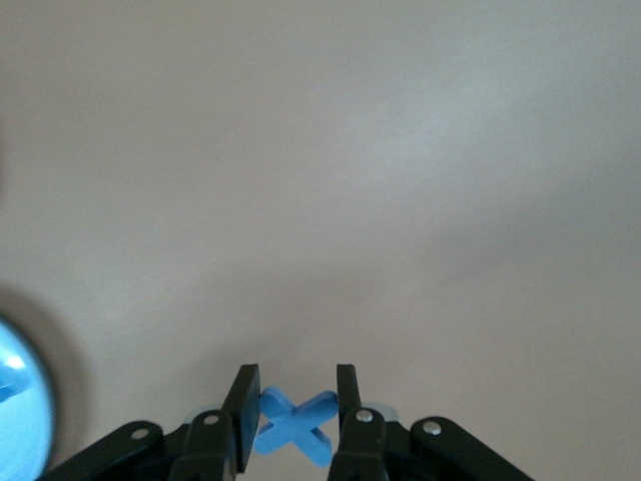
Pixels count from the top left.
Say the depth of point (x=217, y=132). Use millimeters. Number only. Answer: 305
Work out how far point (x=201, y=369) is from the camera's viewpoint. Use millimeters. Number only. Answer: 317
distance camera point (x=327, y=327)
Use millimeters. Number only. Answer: 312
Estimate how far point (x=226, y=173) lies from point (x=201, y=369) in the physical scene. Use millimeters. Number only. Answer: 161
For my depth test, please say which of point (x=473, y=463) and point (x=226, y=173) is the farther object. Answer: point (x=226, y=173)
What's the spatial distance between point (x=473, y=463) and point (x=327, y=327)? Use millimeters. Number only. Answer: 222
